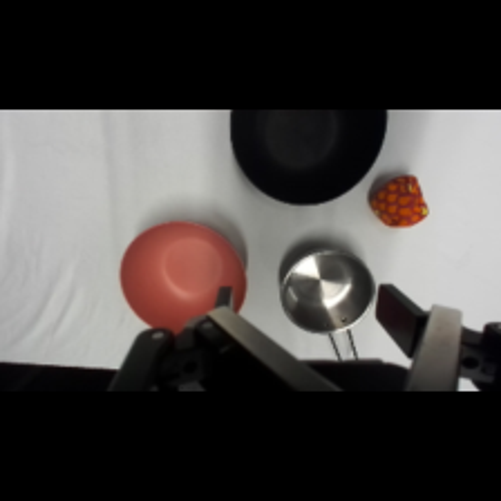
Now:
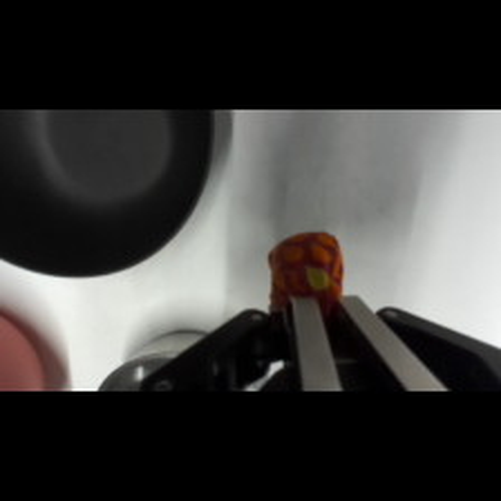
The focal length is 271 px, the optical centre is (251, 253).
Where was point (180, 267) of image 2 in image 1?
[323, 207]
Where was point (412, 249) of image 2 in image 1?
[450, 198]
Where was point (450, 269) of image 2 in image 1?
[469, 210]
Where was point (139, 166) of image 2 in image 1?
[312, 150]
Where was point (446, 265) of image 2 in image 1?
[467, 207]
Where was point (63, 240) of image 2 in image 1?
[281, 188]
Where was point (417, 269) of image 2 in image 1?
[451, 209]
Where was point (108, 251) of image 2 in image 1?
[306, 194]
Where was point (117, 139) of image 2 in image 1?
[302, 136]
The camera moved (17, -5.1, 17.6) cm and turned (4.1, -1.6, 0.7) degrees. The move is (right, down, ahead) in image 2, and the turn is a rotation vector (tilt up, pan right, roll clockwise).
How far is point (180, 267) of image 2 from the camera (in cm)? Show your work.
Same point in image 1: (323, 207)
Lens distortion: small
With the camera's turn undone = (323, 207) rotated by (-4.1, 1.6, -0.7) degrees = (330, 226)
Shift in x = 330 - 180 = 150 px
Pixels from centre = 330 - 251 = 79 px
Depth = (focal length * move right - pixels from centre * move ahead) / shift = (271 * 17 - 79 * 17.6) / 150 = (4607 - 1390.4) / 150 = 3216.6 / 150 = 21.4 cm
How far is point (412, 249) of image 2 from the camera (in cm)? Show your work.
Same point in image 1: (450, 198)
Lens distortion: small
With the camera's turn undone = (450, 198) rotated by (-4.1, 1.6, -0.7) degrees = (459, 215)
Shift in x = 459 - 412 = 47 px
Pixels from centre = 459 - 251 = 208 px
Depth = (focal length * move right - pixels from centre * move ahead) / shift = (271 * 17 - 208 * 17.6) / 47 = (4607 - 3660.8) / 47 = 946.2 / 47 = 20.1 cm
